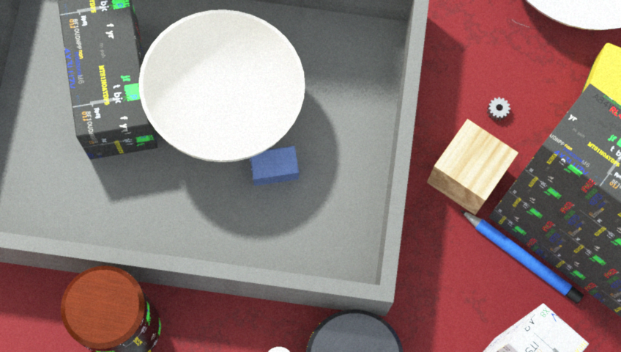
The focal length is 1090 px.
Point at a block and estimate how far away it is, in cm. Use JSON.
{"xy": [274, 166], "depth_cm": 98.8}
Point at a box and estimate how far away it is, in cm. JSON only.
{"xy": [105, 76], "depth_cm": 96.0}
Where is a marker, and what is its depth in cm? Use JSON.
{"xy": [525, 258], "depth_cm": 98.7}
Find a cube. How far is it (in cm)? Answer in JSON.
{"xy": [471, 166], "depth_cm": 96.4}
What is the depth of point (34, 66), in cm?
103.6
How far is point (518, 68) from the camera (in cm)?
104.9
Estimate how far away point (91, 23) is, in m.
0.97
